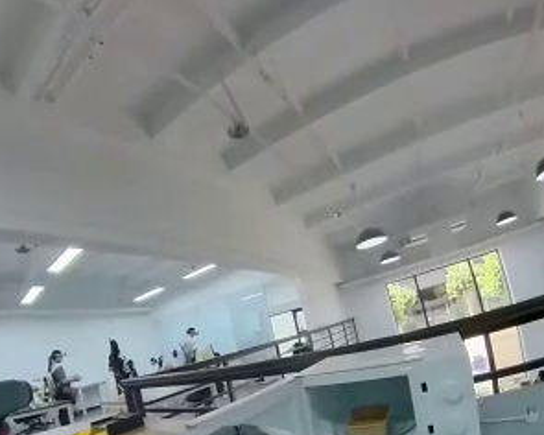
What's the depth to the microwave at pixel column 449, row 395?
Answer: 0.45 metres.
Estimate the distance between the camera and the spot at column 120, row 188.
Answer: 2.52 metres.
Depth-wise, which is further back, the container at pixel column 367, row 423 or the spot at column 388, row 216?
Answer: The spot at column 388, row 216.
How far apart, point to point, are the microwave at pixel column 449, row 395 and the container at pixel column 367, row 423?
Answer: 0.29 metres.
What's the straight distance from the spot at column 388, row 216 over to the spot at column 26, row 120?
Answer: 6.24 metres.
